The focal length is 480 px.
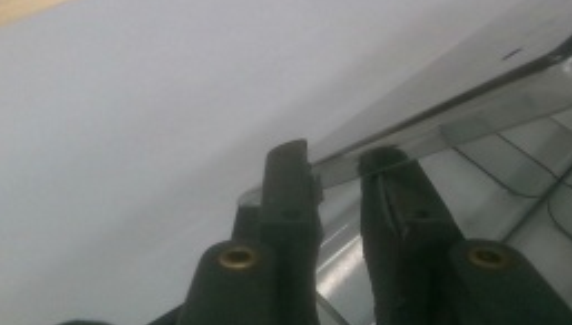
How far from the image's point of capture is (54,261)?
196 mm

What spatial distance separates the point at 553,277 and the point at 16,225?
22.7 cm

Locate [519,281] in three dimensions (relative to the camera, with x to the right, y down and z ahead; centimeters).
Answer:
(3.1, 1.6, 6.4)

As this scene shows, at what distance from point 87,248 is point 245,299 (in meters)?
0.159

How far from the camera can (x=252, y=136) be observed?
241mm

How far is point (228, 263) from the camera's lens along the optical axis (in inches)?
2.72

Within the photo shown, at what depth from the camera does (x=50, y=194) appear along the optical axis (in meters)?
0.215

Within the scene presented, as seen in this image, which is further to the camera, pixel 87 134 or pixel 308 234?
pixel 87 134

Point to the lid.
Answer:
(506,74)

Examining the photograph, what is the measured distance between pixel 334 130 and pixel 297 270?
0.175m

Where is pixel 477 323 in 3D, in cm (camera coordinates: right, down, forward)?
(2.4, 2.0, 6.0)

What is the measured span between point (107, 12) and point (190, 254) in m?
0.171

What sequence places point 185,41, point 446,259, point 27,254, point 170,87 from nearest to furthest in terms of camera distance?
point 446,259
point 27,254
point 170,87
point 185,41

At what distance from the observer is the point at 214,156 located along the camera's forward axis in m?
0.232

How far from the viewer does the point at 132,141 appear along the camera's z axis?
235 millimetres

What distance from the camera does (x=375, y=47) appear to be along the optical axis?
11.30 inches

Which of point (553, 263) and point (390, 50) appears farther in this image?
point (390, 50)

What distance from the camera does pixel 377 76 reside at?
0.893 feet
